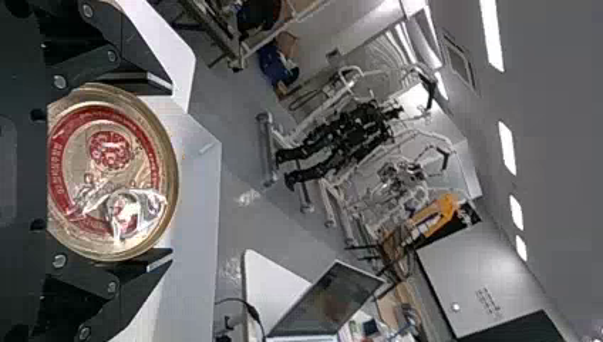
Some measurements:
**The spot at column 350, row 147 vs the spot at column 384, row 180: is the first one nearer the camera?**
yes

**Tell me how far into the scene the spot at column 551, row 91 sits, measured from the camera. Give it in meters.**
3.08 m

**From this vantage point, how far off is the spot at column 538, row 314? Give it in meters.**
6.15 m

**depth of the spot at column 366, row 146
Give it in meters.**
3.06 m

